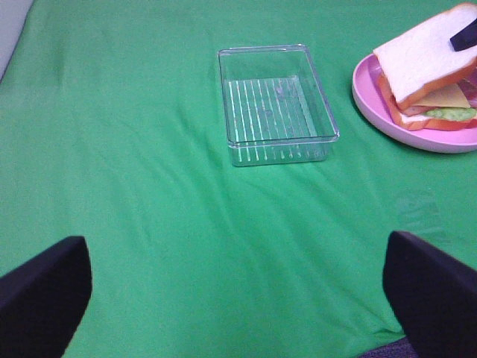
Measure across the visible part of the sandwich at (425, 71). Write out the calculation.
Real size ≈ 13.7 cm
Edge pixels: (425, 21), (425, 127)
Size in pixels = 127 − 21 = 106 px
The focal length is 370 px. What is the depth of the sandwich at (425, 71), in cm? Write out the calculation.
Depth = focal length × real size ÷ size in pixels = 370 × 13.7 ÷ 106 = 47.8 cm
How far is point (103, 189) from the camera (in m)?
0.435
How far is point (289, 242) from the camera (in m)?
0.394
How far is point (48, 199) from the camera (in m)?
0.426
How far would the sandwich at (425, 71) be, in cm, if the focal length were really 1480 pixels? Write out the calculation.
Depth = focal length × real size ÷ size in pixels = 1480 × 13.7 ÷ 106 = 191.3 cm
